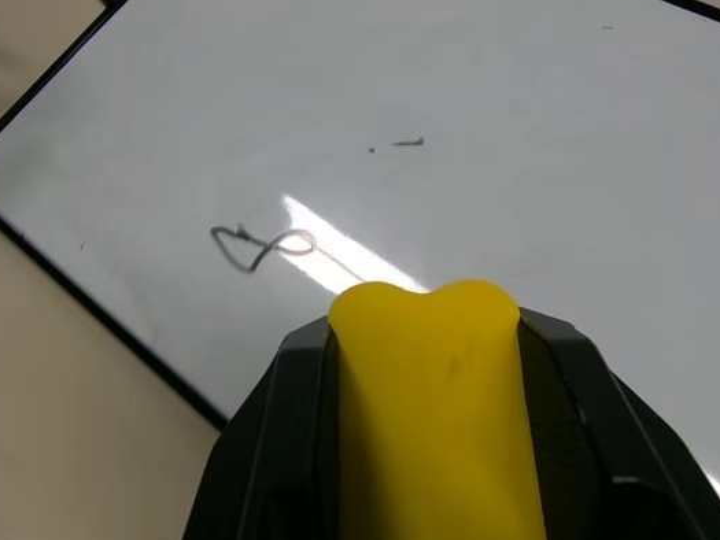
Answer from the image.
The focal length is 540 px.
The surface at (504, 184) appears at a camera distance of 17.3 centimeters.
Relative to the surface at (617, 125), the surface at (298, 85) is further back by 2.7 centimeters.
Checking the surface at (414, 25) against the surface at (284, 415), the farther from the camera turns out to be the surface at (414, 25).
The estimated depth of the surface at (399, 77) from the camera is 19.3 centimeters.
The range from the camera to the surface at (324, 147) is 18.9 centimeters.
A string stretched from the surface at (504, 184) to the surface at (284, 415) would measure 12.7 centimeters.
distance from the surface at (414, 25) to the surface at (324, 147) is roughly 5.8 centimeters
